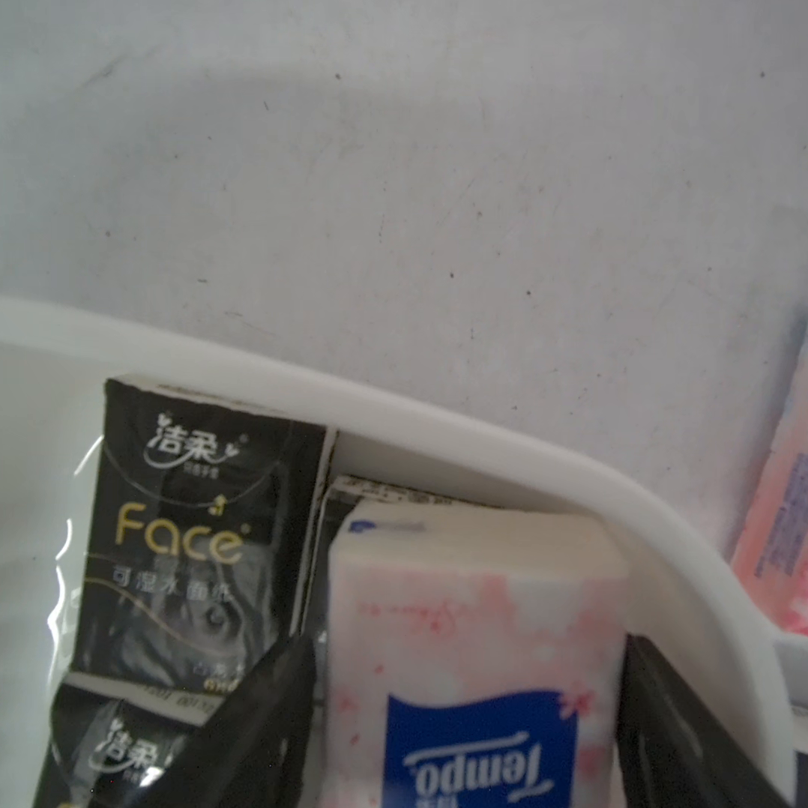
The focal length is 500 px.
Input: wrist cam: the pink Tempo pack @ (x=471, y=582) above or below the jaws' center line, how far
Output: up by 2.8 cm
